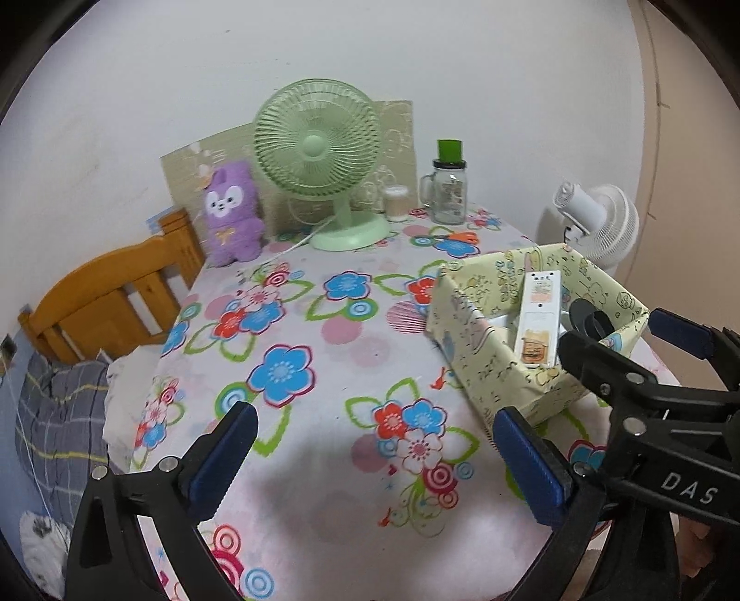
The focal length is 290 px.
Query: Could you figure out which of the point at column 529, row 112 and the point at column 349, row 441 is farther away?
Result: The point at column 529, row 112.
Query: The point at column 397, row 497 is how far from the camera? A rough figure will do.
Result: Approx. 0.20 m.
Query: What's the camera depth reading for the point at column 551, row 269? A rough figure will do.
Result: Approx. 0.31 m.
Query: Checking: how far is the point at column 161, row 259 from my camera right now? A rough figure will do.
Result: Approx. 0.55 m.
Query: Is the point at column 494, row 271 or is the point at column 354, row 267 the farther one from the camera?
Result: The point at column 354, row 267.
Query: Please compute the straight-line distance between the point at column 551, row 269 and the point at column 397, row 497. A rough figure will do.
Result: Approx. 0.31 m.
